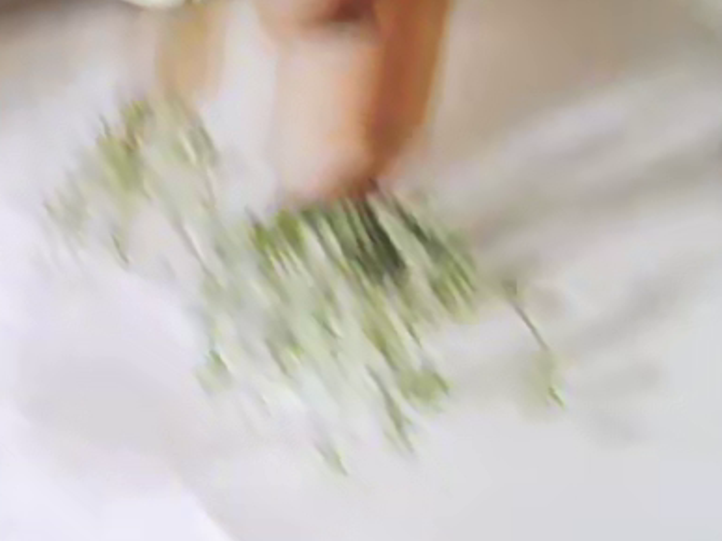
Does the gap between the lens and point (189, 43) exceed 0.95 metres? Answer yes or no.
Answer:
No.
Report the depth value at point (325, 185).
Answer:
~0.460 metres.
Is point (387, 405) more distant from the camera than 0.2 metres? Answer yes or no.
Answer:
Yes.
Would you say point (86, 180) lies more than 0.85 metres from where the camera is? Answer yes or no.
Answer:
No.
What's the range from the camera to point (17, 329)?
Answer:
~0.532 metres.
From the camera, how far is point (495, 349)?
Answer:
~0.397 metres.
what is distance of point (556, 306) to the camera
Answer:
~0.388 metres.
